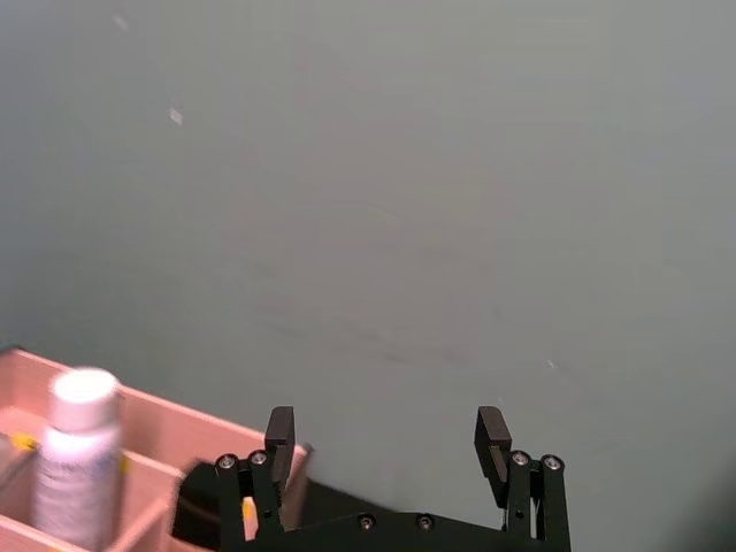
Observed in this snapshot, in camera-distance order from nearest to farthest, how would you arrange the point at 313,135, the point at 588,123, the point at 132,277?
1. the point at 588,123
2. the point at 313,135
3. the point at 132,277

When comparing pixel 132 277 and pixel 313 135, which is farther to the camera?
pixel 132 277

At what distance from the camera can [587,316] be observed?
1.381 feet

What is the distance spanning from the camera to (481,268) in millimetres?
436

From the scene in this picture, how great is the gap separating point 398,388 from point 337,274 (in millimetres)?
137

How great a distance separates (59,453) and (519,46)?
45.3 centimetres

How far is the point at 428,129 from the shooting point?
42.3cm

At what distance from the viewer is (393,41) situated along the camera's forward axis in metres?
0.41

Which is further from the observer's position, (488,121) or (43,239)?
(43,239)

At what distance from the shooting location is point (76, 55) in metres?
0.51

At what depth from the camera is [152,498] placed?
313mm

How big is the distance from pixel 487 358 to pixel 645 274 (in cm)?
16.2

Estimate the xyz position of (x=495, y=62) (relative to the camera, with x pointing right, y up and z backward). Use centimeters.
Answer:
(11.4, 18.9, -39.7)

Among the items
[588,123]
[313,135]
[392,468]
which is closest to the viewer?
[588,123]

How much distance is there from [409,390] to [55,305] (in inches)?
18.50

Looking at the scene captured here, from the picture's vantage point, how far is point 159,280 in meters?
0.53

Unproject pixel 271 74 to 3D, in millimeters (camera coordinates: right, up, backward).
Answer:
(-94, 203, -451)

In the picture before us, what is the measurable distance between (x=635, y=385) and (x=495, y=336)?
0.445ft

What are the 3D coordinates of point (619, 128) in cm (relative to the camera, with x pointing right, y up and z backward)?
(21.6, 12.6, -38.3)

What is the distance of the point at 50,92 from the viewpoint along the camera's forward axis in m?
0.53

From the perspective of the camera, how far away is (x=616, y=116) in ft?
1.25

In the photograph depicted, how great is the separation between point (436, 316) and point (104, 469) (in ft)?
1.00

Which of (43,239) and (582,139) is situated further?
(43,239)
